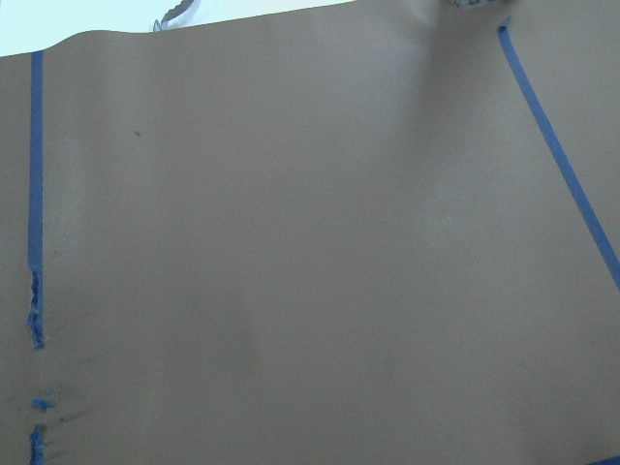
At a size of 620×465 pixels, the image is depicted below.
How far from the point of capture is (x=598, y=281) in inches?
12.37

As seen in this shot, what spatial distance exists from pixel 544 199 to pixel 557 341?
106 mm

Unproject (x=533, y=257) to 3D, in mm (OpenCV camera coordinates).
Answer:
(159, 16, 321)

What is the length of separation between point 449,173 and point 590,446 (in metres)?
0.201

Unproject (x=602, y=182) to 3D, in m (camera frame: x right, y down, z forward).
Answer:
(0.223, -0.040, 0.343)

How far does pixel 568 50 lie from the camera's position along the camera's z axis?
1.284 ft

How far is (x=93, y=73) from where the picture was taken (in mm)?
378

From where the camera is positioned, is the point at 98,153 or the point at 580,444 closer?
the point at 580,444

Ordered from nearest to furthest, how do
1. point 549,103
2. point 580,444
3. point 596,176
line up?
point 580,444, point 596,176, point 549,103

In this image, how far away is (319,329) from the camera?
0.301m

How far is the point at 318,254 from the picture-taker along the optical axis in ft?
1.052

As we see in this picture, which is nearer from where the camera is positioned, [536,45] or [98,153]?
[98,153]

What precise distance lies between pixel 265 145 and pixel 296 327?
14.5 cm

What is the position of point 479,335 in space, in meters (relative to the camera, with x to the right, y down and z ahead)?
(0.112, 0.067, 0.300)

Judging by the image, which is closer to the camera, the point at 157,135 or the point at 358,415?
the point at 358,415

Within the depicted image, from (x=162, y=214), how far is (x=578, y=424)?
1.020 feet

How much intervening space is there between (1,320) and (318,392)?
0.713 ft

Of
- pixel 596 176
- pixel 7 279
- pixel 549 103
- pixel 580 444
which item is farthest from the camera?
pixel 549 103

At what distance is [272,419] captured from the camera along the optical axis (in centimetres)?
28.0

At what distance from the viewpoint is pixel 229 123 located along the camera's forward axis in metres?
0.361

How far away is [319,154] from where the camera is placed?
35.1 centimetres

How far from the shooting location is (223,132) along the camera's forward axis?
35.8cm

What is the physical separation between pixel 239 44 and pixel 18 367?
30.0 cm
